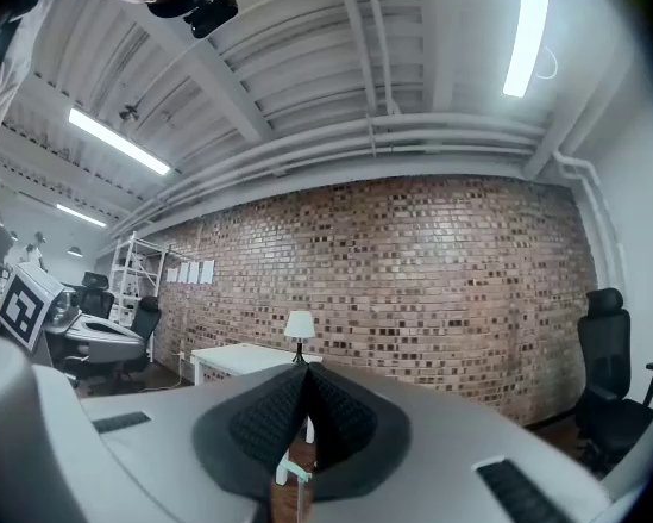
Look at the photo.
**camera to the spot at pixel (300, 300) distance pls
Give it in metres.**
1.45

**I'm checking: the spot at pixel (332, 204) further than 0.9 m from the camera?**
Yes.

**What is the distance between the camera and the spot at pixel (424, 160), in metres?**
1.49

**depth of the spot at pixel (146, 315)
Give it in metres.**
1.26

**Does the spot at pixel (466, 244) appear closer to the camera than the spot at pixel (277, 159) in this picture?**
Yes.

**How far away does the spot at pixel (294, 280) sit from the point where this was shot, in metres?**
1.51

